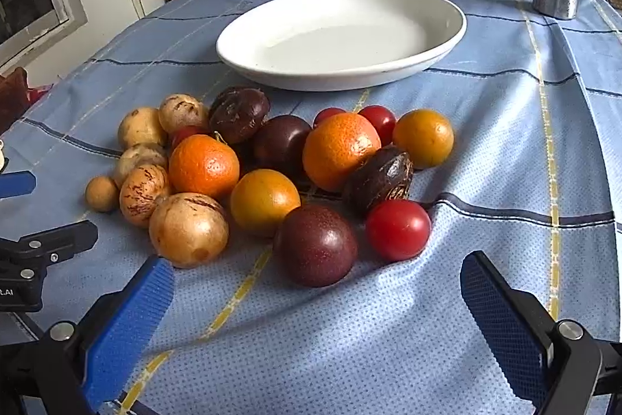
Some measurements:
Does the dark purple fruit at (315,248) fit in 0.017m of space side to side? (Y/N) N
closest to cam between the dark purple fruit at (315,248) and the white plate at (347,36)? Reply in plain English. The dark purple fruit, it seems.
